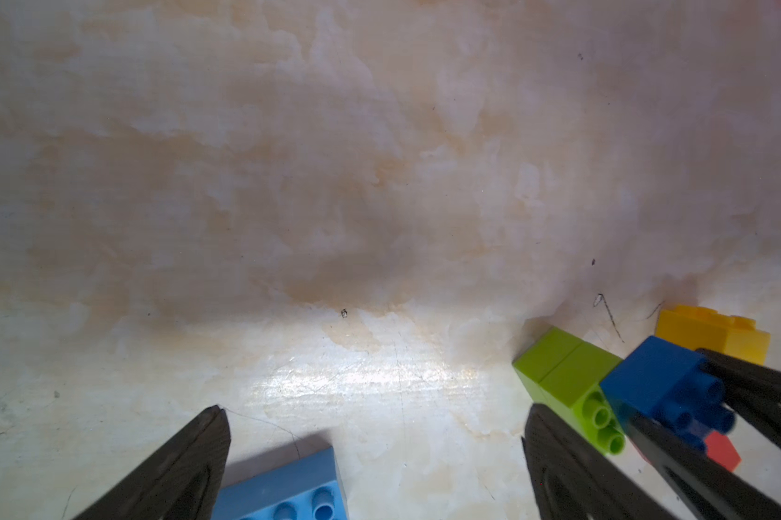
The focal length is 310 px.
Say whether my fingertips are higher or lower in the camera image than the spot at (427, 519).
In the camera image, the fingertips appear higher than the spot at (427, 519).
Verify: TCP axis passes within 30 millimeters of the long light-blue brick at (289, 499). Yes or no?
No.
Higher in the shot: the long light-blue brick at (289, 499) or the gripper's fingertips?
In the shot, the gripper's fingertips appear higher than the long light-blue brick at (289, 499).
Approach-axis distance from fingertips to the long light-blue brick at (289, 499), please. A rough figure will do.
About 1 centimeter along the axis.
